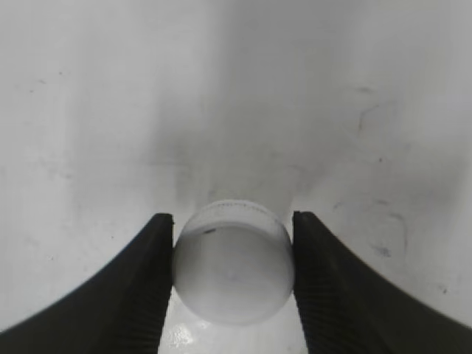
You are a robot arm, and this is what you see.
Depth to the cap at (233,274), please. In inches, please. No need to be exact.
4 in
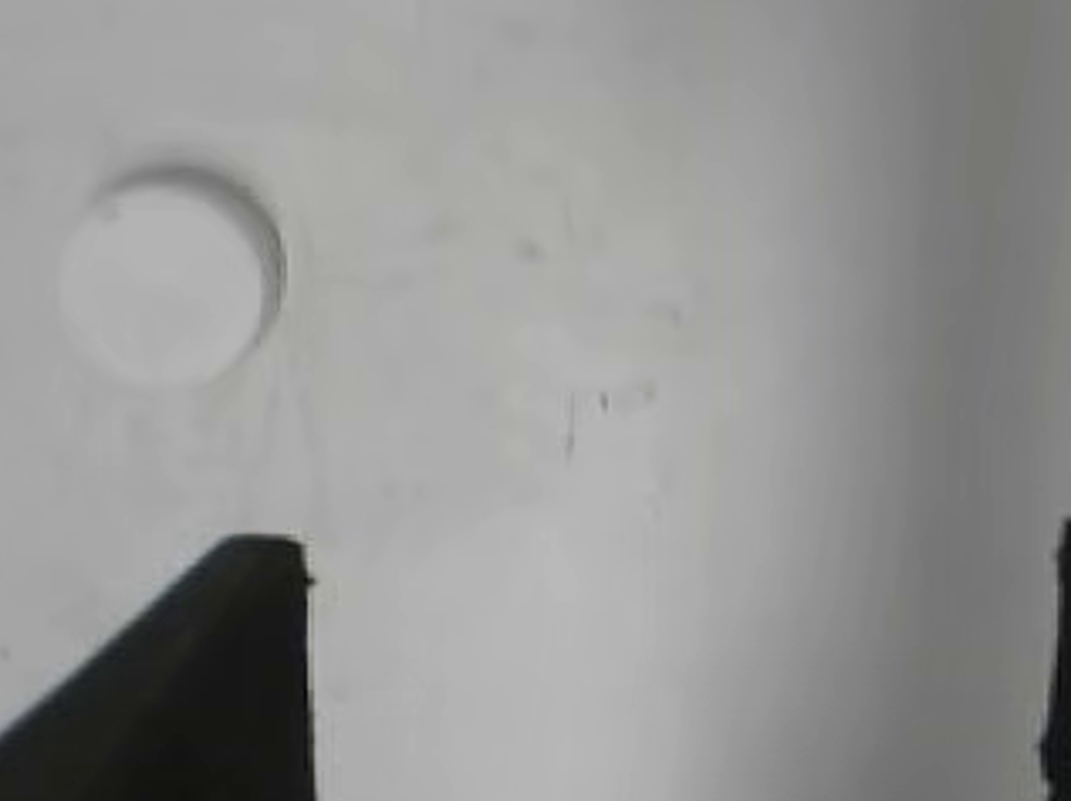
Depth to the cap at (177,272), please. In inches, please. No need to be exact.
12 in
